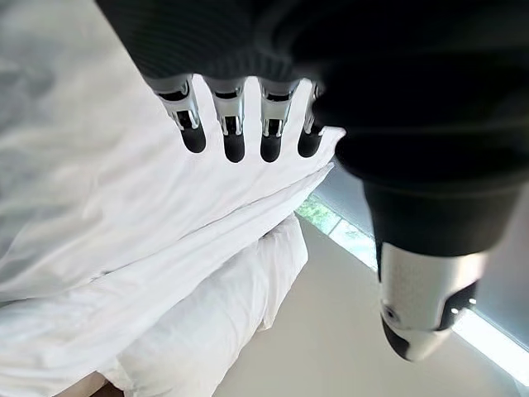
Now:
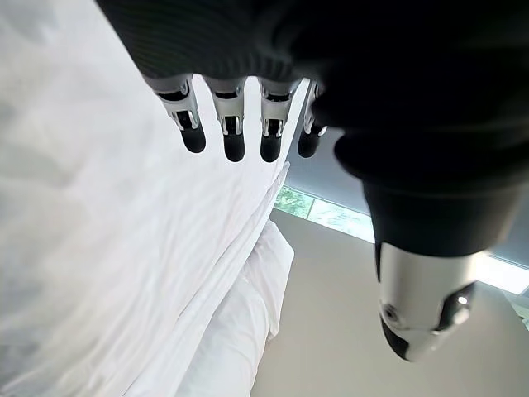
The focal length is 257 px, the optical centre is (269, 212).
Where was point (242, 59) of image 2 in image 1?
on the gripper
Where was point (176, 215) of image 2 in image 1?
hidden
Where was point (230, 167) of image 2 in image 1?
hidden
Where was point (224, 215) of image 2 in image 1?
hidden
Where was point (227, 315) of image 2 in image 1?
[229, 279]
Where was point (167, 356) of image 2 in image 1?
[166, 262]
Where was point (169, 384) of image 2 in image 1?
[156, 296]
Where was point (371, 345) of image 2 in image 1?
[366, 379]
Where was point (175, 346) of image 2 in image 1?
[177, 257]
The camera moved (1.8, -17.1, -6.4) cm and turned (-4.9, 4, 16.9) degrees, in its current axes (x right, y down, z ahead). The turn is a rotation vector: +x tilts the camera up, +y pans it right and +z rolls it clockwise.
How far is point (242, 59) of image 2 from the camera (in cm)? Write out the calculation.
Match in image 1: it moves with the camera, so can't triangulate
Depth ≈ 7.3 cm
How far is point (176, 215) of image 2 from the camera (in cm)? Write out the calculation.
Match in image 1: hidden, so can't triangulate
Depth ≈ 33.3 cm
